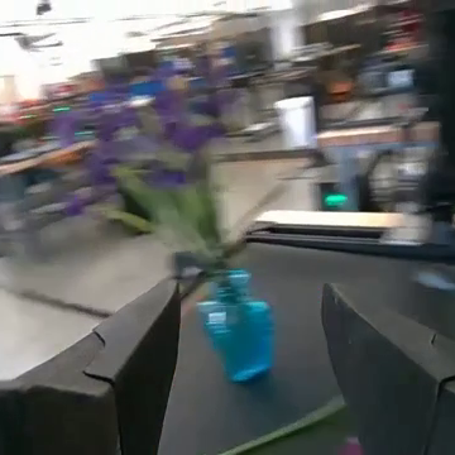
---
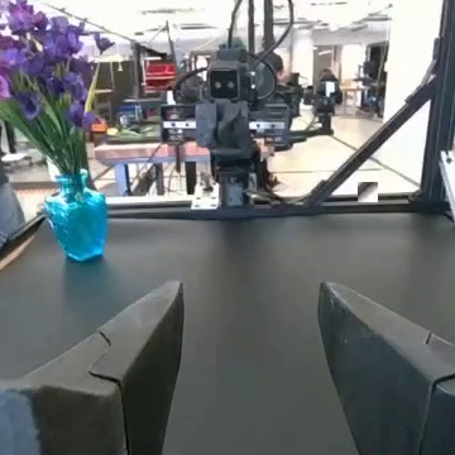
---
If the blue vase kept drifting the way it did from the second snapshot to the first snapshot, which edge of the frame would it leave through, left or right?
right
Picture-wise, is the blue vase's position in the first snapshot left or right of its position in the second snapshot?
right
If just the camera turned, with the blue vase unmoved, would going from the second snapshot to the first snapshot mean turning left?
yes
